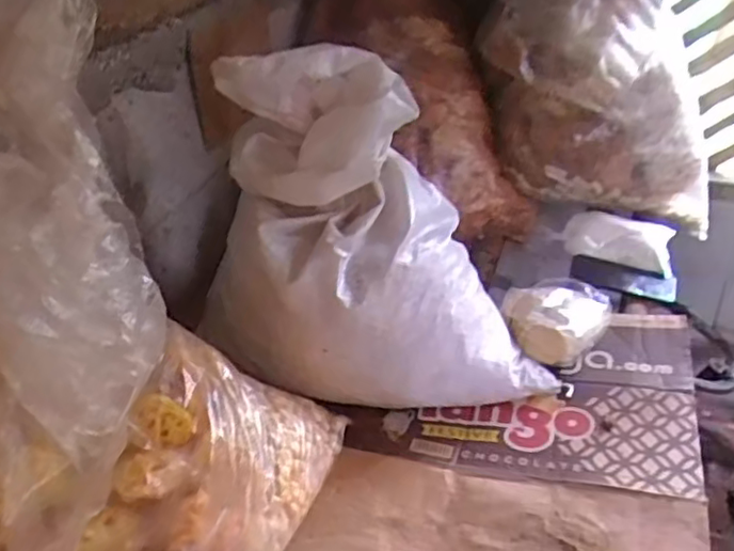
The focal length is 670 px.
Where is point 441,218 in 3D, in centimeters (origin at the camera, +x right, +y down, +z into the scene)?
(10.0, -7.7, 91.1)

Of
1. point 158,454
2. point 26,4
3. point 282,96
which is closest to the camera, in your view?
point 26,4

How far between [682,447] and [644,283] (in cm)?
38.5

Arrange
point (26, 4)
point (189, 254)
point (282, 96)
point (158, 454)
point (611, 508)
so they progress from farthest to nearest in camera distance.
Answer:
point (189, 254), point (282, 96), point (611, 508), point (158, 454), point (26, 4)

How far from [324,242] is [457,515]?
33.6 cm

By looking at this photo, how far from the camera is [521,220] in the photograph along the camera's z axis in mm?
1209

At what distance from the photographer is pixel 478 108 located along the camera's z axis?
3.780ft

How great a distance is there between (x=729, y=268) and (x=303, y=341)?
1105 millimetres

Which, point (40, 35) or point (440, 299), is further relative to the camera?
point (440, 299)

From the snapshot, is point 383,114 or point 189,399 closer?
point 189,399

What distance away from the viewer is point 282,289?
0.762m

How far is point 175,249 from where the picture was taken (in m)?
1.046

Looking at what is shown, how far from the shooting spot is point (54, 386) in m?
0.450

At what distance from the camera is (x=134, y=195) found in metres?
0.975

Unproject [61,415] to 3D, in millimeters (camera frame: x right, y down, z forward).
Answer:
(-207, 95, 456)

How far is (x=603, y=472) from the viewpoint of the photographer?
748 mm

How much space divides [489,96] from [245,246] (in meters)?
0.549

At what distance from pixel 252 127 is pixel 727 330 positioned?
121.5 cm

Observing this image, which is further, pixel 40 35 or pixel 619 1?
pixel 619 1

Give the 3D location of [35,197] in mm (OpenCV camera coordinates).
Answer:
(-238, -56, 484)

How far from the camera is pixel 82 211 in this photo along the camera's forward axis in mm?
461

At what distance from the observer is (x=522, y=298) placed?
3.114 ft

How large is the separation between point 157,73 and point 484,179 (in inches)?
22.03
